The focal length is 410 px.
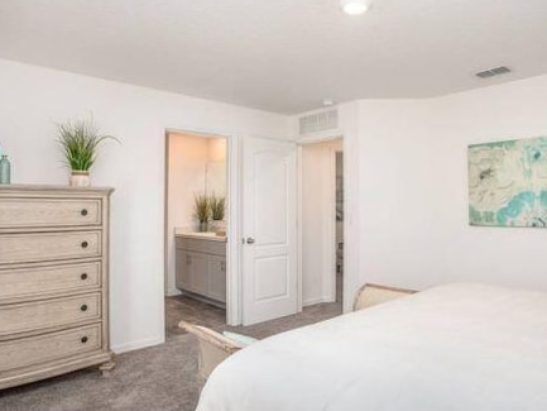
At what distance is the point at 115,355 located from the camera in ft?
11.8

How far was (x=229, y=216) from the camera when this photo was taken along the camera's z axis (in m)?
4.44

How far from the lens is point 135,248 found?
3810 millimetres

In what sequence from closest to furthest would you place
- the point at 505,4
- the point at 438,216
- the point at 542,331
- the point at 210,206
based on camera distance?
1. the point at 542,331
2. the point at 505,4
3. the point at 438,216
4. the point at 210,206

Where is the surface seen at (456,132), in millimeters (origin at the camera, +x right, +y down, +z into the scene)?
(1821, -728, 3880)

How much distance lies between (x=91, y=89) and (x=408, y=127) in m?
2.98

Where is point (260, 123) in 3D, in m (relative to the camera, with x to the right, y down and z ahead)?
(-0.13, -0.95, 4.70)

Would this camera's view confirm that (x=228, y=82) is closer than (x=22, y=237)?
No

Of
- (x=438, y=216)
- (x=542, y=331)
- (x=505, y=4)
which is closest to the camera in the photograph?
(x=542, y=331)

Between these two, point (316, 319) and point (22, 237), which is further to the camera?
point (316, 319)

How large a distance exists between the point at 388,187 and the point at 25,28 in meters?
3.19

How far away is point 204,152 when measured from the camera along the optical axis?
630 centimetres

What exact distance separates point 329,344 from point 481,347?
568 millimetres

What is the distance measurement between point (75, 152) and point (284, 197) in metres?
2.27

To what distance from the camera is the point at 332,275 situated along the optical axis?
5577mm

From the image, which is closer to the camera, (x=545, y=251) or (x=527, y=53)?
(x=527, y=53)

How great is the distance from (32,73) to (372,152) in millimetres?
3003

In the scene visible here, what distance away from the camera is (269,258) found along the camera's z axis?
15.2 ft

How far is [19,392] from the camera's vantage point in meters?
2.94

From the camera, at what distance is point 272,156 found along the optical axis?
466cm

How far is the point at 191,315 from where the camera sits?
487cm

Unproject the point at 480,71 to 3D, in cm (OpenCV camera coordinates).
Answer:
(170, -110, 317)

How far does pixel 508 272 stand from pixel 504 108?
58.4 inches
